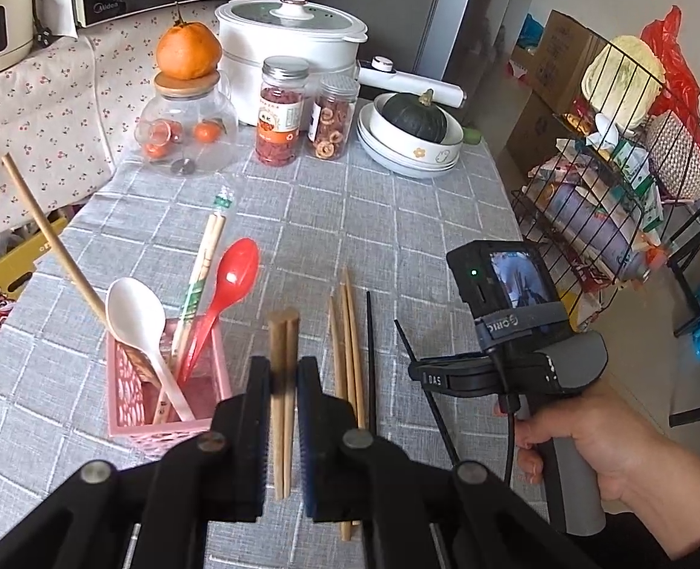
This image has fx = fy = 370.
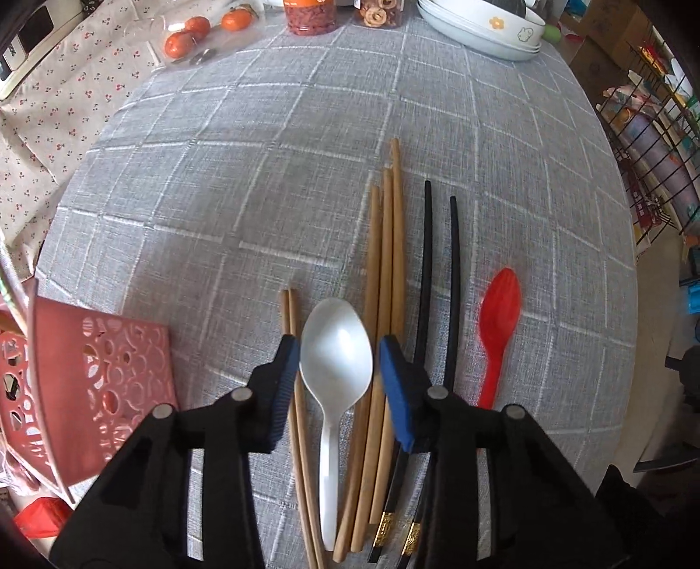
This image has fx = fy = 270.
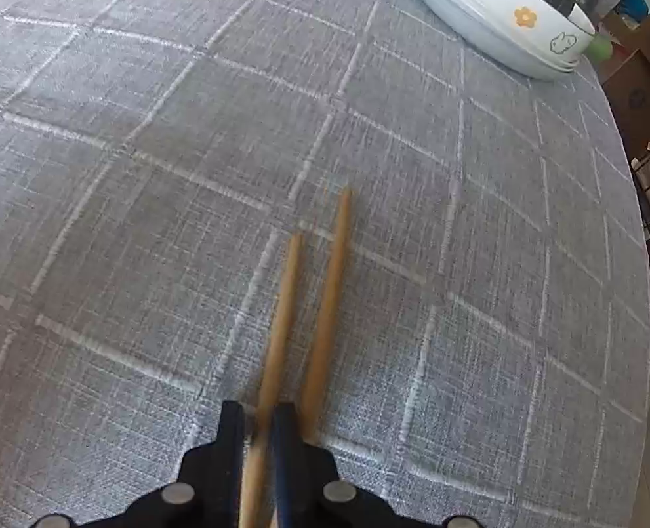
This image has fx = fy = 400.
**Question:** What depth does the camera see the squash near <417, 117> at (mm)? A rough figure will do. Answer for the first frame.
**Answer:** 479

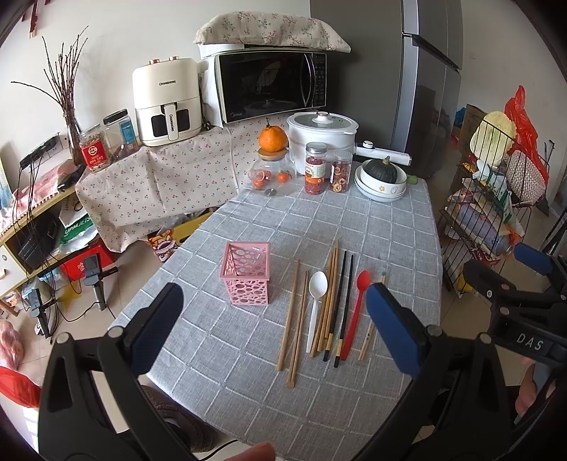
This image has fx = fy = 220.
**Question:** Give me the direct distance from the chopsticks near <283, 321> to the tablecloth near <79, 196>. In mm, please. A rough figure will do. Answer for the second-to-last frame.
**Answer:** 88

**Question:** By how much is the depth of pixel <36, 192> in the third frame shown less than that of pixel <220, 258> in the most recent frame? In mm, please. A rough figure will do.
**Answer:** 348

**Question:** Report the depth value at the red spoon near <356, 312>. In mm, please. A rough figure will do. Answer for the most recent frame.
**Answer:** 354

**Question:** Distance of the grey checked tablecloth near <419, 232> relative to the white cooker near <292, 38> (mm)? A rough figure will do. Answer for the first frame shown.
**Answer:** 306

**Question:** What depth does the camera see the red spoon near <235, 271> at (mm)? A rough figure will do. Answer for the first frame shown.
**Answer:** 221

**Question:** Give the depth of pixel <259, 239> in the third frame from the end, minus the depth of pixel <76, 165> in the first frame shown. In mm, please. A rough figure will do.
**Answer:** -333

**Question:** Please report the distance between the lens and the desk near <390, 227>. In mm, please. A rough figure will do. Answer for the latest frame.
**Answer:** 520

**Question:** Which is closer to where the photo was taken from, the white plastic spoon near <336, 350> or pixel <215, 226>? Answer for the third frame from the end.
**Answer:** white plastic spoon near <336, 350>

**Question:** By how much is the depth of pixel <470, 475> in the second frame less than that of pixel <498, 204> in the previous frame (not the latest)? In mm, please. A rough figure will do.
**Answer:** 158

